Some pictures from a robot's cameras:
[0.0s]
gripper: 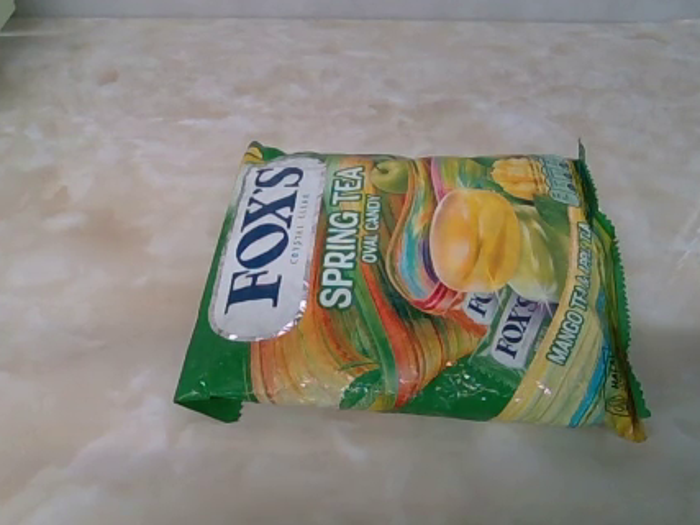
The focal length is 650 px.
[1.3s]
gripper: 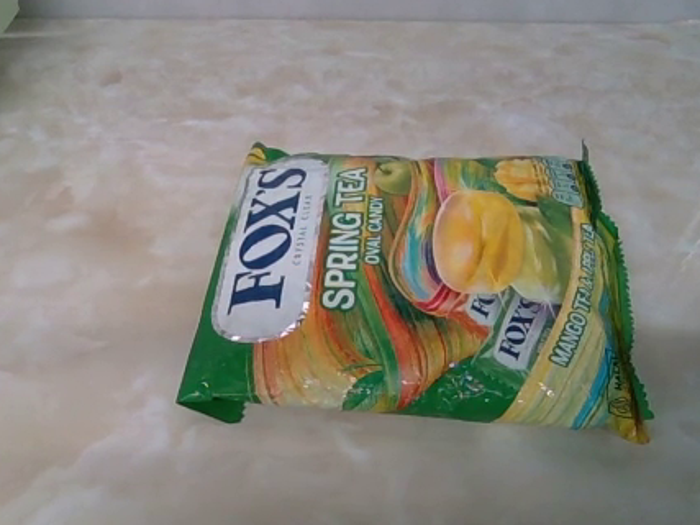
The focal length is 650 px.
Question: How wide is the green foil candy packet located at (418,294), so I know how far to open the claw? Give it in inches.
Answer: about 5.6 inches

